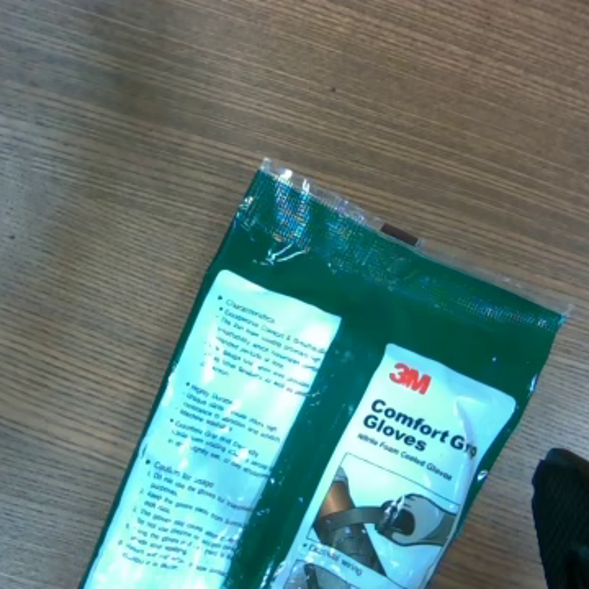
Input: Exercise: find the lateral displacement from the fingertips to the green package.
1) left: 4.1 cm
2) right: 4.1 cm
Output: 2) right: 4.1 cm
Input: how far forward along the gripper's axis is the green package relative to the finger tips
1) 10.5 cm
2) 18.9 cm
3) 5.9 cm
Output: 1) 10.5 cm
